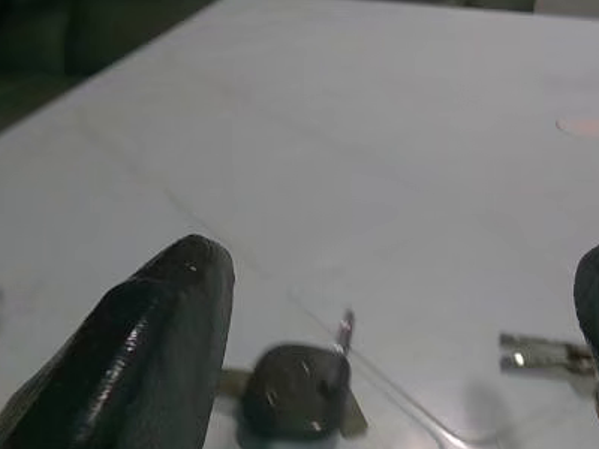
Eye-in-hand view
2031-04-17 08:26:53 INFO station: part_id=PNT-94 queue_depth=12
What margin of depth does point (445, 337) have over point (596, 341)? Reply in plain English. 13.7 centimeters farther.
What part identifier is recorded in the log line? The recorded part identifier is PNT-94.
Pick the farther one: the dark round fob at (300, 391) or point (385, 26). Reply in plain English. Farther: point (385, 26)
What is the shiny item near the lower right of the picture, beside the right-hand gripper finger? A silver-coloured metal fitting
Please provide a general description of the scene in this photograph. The photograph shows a pale, smooth surface viewed from between two dark gripper fingers. Near the bottom are a dark rounded object with metal pieces beside it, a thin curved wire and a shiny metal fitting towards the right. The background at the upper left is dark, and part of the image is blurred.
